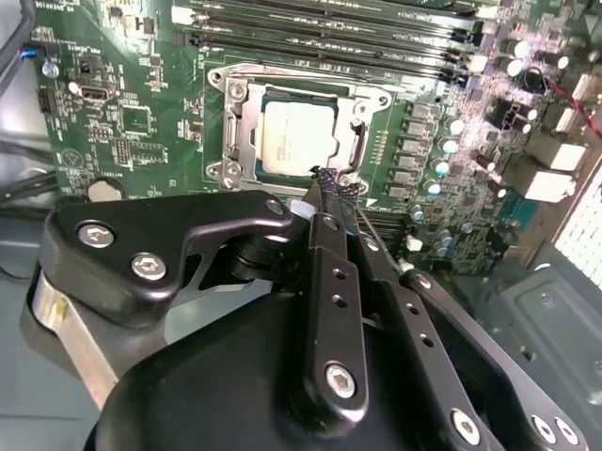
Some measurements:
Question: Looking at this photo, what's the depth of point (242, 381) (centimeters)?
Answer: 6cm

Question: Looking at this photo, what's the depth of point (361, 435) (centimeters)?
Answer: 6cm

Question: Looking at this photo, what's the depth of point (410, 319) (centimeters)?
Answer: 9cm

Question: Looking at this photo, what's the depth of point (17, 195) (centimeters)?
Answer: 24cm

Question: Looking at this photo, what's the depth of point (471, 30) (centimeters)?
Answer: 19cm

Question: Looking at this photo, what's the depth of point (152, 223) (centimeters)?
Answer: 8cm

